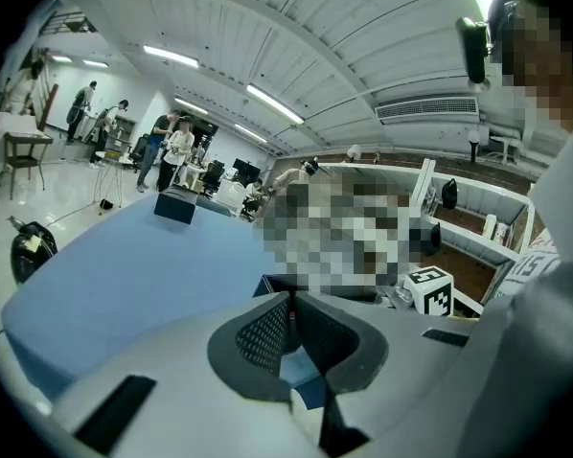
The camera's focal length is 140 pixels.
the spot at (210,168)/the spot at (228,157) closer to camera - The spot at (210,168)
depth at the spot at (244,135) - 4.6 metres
the spot at (206,285) depth - 0.3 metres
the spot at (244,135) to the spot at (194,224) dist - 5.5 metres
shallower of the spot at (285,148) and the spot at (233,110) - The spot at (233,110)
the spot at (194,224) camera range - 0.5 metres
the spot at (285,148)–the spot at (233,110) distance - 2.2 metres
